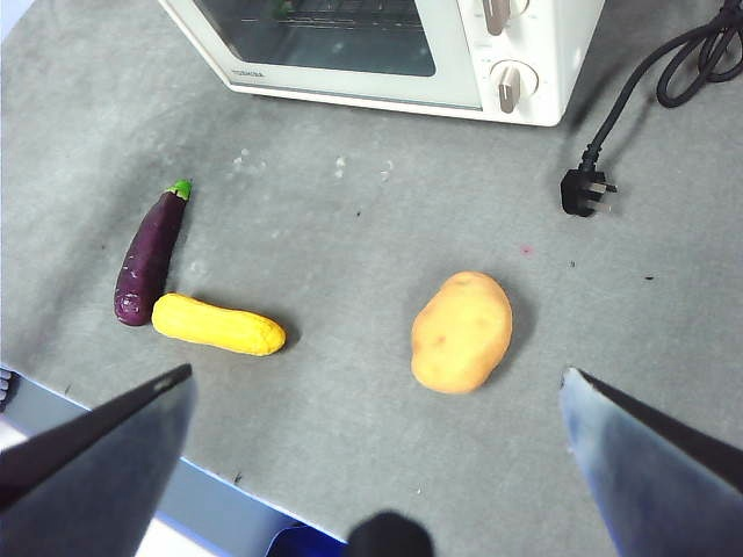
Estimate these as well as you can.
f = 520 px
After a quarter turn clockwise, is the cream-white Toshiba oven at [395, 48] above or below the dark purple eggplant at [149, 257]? below
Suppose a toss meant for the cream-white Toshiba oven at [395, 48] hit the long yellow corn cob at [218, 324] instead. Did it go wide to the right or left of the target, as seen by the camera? left
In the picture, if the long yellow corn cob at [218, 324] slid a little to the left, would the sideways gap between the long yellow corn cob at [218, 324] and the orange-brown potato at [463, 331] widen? yes
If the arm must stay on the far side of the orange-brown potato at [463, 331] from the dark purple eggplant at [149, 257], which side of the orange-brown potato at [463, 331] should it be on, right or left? right
